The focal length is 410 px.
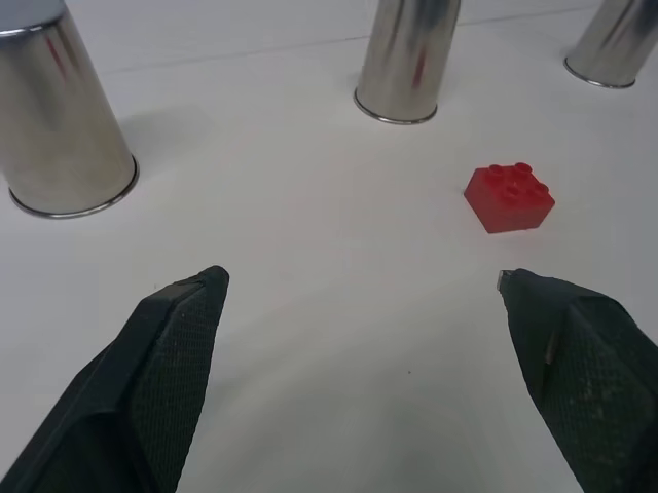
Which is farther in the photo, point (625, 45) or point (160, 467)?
point (625, 45)

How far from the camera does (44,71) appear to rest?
0.16 metres

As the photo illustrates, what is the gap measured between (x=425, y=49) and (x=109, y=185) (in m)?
0.19

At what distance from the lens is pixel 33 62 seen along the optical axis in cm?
15.2

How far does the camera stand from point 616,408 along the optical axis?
61 mm

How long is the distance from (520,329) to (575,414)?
2.2 centimetres

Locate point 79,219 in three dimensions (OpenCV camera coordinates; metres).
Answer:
(-0.122, -0.014, 0.197)

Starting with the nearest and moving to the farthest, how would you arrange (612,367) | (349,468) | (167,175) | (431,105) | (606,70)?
(612,367)
(349,468)
(167,175)
(431,105)
(606,70)

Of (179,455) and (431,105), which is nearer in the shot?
(179,455)

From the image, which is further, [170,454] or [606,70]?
[606,70]

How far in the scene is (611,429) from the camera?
2.46 inches

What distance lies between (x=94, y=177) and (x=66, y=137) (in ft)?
0.08

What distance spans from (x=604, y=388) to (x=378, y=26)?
0.791 ft

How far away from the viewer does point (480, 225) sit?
226 millimetres

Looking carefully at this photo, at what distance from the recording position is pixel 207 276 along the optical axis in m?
0.09

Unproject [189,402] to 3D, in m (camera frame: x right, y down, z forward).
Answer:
(-0.026, 0.029, 0.076)

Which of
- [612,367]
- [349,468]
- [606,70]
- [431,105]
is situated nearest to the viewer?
[612,367]

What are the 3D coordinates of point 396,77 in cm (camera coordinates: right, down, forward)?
(4.2, -10.8, 25.4)

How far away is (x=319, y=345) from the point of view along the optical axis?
0.527ft

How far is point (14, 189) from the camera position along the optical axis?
0.19 meters

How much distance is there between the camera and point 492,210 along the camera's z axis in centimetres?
21.5

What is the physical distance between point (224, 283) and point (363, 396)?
0.08m
